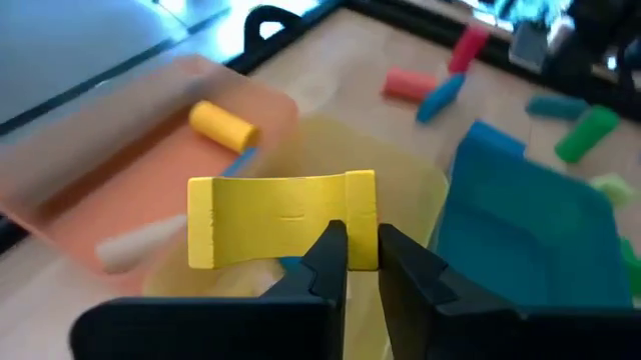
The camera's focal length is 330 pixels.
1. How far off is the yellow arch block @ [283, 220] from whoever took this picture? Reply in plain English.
Roughly 10.8 cm from the viewpoint.
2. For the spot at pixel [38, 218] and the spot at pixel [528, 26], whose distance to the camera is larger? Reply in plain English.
The spot at pixel [528, 26] lies farther out.
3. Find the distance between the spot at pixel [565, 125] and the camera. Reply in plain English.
Somewhere near 43.3 cm.
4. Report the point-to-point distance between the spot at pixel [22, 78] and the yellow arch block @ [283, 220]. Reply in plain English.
That's roughly 199.9 cm.
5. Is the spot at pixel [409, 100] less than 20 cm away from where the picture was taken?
no
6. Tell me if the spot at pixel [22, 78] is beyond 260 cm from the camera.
no
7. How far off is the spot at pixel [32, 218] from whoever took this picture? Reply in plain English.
Close to 22.6 cm.
